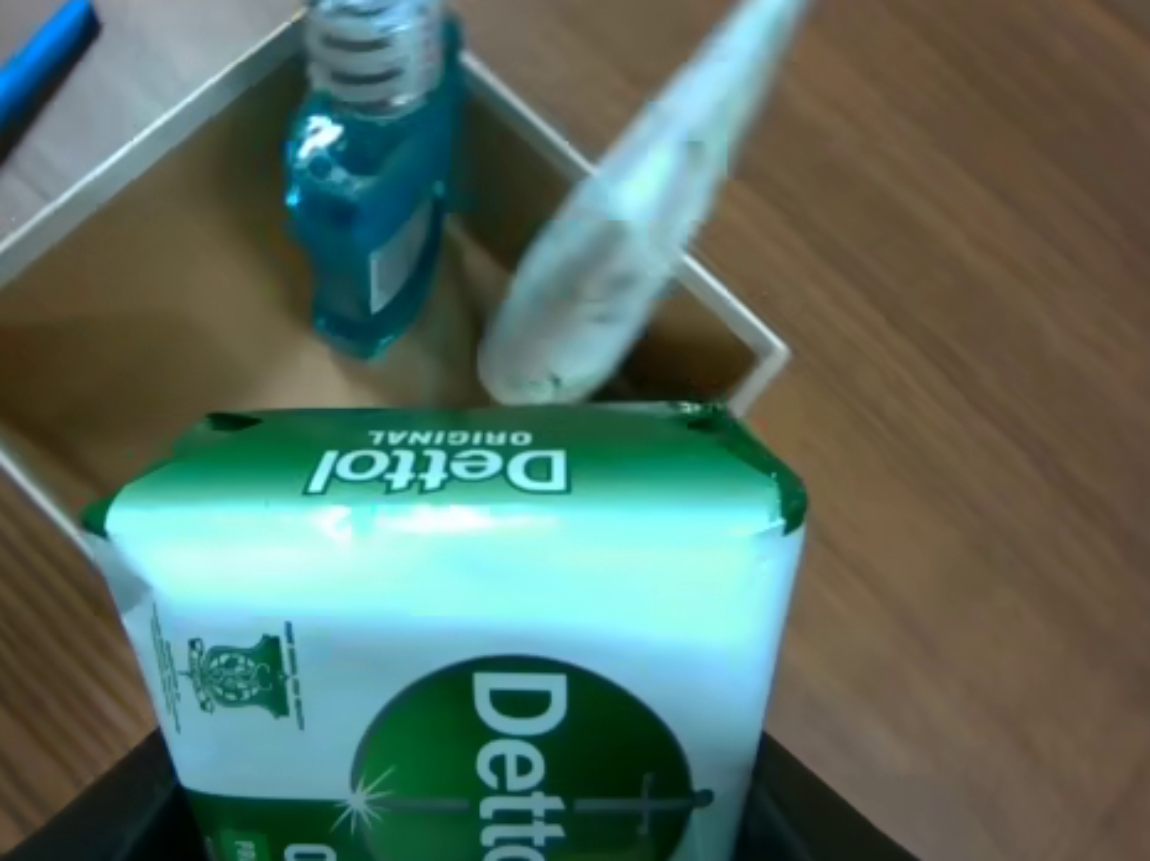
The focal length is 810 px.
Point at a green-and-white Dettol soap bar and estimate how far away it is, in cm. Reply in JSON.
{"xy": [453, 599], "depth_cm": 5.9}
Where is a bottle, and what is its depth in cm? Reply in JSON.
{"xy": [377, 119], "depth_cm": 20.4}
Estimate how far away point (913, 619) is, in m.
0.34
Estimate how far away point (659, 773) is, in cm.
6.5
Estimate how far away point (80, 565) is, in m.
0.31
